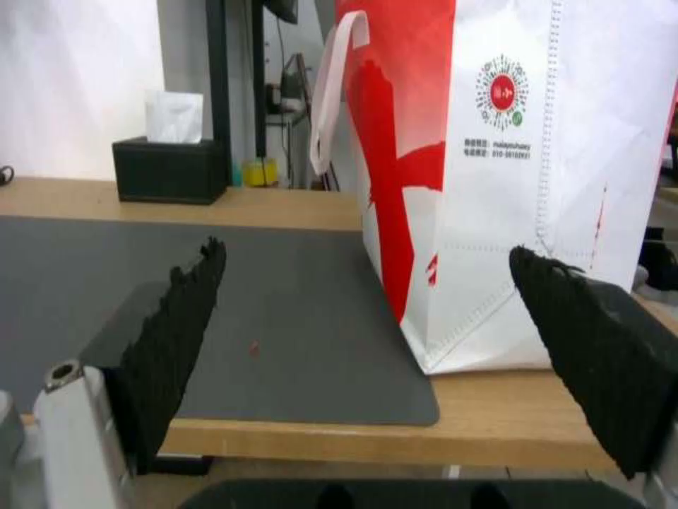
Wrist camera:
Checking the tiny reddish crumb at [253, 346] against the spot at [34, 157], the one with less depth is the tiny reddish crumb at [253, 346].
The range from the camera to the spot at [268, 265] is 0.516 meters.
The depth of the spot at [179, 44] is 0.890 meters.
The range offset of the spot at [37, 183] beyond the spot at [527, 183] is 0.542 meters.
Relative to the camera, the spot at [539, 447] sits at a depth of 0.289 meters.
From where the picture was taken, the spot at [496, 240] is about 0.300 meters away.
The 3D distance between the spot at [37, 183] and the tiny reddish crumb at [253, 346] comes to 0.829 meters.
